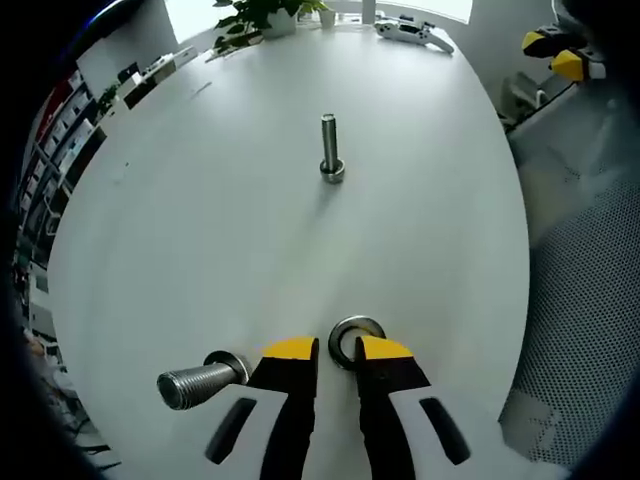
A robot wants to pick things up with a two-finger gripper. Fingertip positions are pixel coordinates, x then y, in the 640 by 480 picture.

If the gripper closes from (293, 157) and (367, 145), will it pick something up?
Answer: Yes

